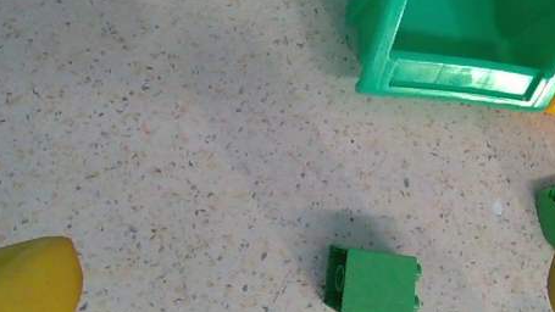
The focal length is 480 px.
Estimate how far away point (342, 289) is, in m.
0.242
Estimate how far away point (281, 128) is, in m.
0.278
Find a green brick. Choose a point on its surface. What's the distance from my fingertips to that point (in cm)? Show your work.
Where the fingertips would meet: pixel (312, 266), depth ~ 9.3 cm
Green brick: pixel (375, 284), depth ~ 23.7 cm
Forward = object depth - fingertip depth = 23.7 - 9.3 = 14.4 cm
Right of the fingertips ~ 3.3 cm
Down from the fingertips ~ 6.2 cm
Distance = sqrt(forward**2 + right**2 + down**2) = sqrt(14.4**2 + 3.3**2 + 6.2**2) = 16.0 cm
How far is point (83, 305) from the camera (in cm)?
23.2
